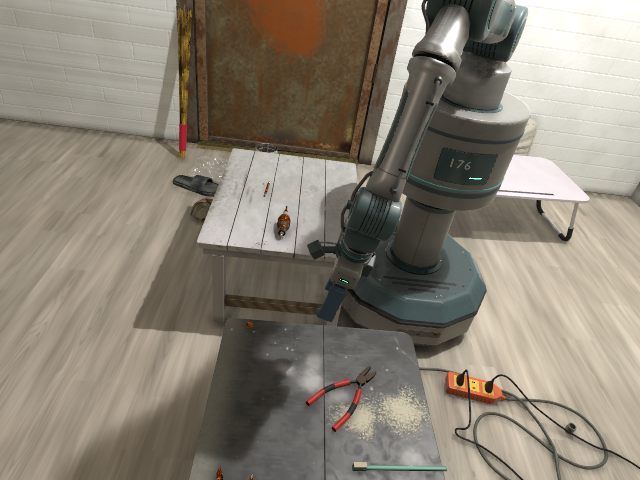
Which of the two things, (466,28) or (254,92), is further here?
(254,92)

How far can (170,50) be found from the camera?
6.969 ft

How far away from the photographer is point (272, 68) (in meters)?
2.202

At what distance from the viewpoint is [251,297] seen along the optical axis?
55.43 inches

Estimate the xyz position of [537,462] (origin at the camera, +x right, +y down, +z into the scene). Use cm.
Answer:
(59.0, 60.4, 120.3)

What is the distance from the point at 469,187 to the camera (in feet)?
3.852

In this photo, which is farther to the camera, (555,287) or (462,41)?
(555,287)

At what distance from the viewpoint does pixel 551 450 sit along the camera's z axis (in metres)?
1.228

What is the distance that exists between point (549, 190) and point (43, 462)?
78.66 inches

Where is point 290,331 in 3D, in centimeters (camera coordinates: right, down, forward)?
(-7.2, 22.3, 107.9)

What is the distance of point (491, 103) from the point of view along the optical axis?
110.6 centimetres

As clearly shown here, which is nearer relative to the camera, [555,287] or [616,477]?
[616,477]

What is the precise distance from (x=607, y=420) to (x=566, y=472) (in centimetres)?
26.6

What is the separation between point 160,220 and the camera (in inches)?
72.21

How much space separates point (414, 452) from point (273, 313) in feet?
2.426

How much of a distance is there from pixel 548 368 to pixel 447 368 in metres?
0.355

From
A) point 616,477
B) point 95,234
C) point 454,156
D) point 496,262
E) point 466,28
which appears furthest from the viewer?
point 496,262

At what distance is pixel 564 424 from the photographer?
1309mm

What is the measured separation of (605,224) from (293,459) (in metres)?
2.167

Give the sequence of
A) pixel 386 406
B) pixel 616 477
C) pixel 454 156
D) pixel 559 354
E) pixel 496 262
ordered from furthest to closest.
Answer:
pixel 496 262 → pixel 559 354 → pixel 616 477 → pixel 454 156 → pixel 386 406

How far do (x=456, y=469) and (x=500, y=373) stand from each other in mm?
391

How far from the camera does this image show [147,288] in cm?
152.3

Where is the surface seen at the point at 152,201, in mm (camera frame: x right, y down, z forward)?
(-730, -168, 1934)
